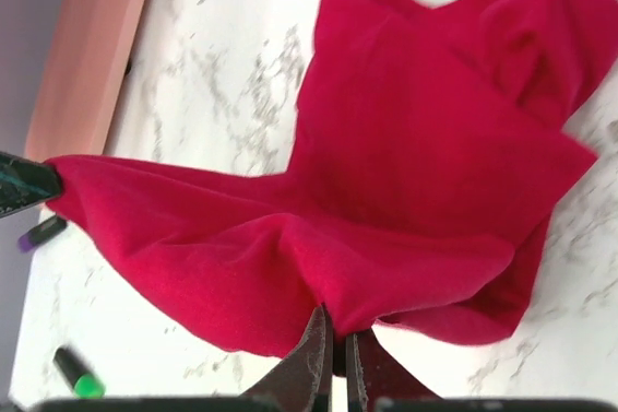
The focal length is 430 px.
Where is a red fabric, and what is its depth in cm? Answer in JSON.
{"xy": [406, 214], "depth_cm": 29.2}
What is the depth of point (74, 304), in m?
0.538
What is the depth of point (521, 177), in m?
0.253
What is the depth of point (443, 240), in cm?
26.6
